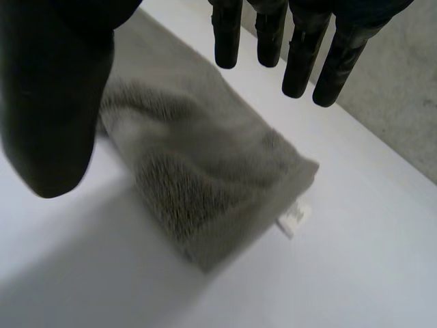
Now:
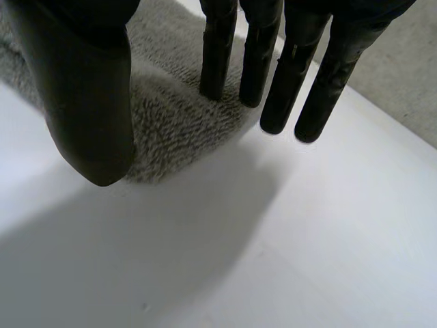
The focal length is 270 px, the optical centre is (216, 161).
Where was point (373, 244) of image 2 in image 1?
[327, 254]
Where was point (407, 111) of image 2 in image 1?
[386, 126]
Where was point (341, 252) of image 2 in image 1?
[294, 261]
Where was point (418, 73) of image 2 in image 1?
[396, 91]
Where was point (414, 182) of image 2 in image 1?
[379, 196]
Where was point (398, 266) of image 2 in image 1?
[347, 275]
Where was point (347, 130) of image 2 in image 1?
[319, 144]
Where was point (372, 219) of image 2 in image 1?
[329, 231]
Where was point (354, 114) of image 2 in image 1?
[331, 128]
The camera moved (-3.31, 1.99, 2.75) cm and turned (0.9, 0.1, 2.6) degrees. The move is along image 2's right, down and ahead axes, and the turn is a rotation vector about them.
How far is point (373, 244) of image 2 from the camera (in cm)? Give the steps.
Match in image 1: (327, 254)
Lens distortion: small
Without the rotation = (327, 254) rotated by (-0.9, -0.1, -2.6) degrees = (331, 254)
Shift in x = 331 - 373 = -42 px
Pixels from centre = 331 - 216 = 115 px
Depth = (focal length * move right - pixels from centre * move ahead) / shift = (270 * (-3.31) - 115 * 2.75) / (-42) = (-893.7 - 316.25) / (-42) = -1209.95 / (-42) = 28.8 cm
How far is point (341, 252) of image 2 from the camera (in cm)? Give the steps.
Match in image 1: (294, 261)
Lens distortion: small
Without the rotation = (294, 261) rotated by (-0.9, -0.1, -2.6) degrees = (299, 262)
Shift in x = 299 - 341 = -42 px
Pixels from centre = 299 - 216 = 83 px
Depth = (focal length * move right - pixels from centre * move ahead) / shift = (270 * (-3.31) - 83 * 2.75) / (-42) = (-893.7 - 228.25) / (-42) = -1121.95 / (-42) = 26.7 cm
